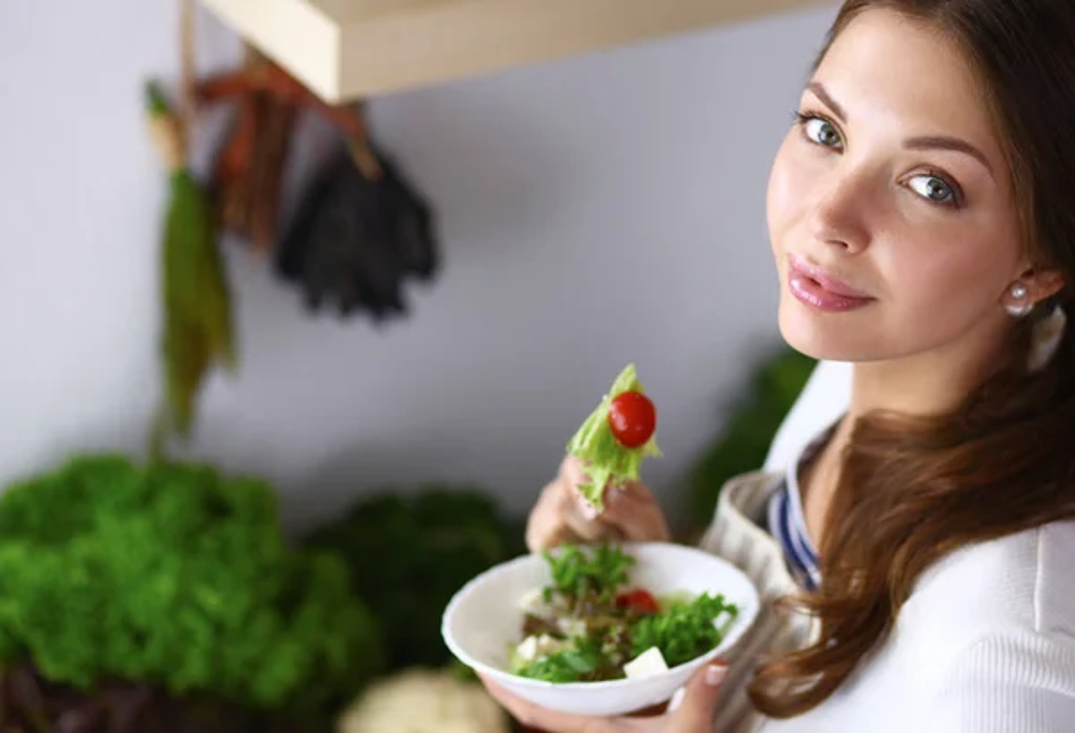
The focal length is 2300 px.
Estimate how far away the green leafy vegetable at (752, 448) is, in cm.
225.7
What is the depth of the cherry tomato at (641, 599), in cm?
127.9
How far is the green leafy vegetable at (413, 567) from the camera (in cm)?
199.3
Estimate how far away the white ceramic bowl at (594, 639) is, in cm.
126.8
